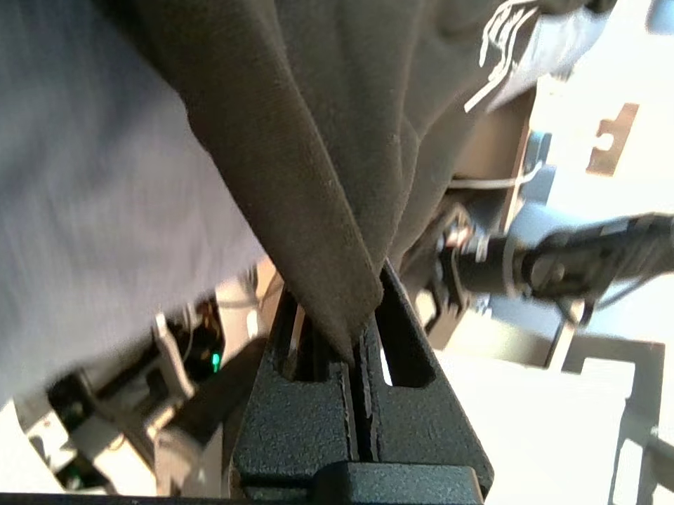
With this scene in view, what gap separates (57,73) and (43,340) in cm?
9.0

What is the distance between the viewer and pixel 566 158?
1383 millimetres

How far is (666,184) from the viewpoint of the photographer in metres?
1.332

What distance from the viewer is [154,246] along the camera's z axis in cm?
18.0

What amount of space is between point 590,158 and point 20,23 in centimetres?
152.0

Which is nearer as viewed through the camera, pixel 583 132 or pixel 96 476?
pixel 96 476

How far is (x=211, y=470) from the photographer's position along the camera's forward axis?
0.354 metres

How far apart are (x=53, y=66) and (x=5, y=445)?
0.551m

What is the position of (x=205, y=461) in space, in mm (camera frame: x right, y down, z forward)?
(-111, 176, 370)

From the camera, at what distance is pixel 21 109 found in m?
0.107

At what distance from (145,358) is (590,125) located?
129.7 cm

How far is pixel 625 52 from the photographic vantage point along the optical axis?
1219 millimetres

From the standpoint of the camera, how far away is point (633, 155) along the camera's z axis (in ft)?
4.356

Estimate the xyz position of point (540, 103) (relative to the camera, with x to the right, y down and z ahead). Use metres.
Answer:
(0.475, -0.352, 1.124)

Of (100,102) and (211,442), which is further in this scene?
(211,442)

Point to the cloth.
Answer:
(297, 174)

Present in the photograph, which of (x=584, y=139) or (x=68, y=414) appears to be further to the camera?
(x=584, y=139)

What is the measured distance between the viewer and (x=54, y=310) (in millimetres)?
145
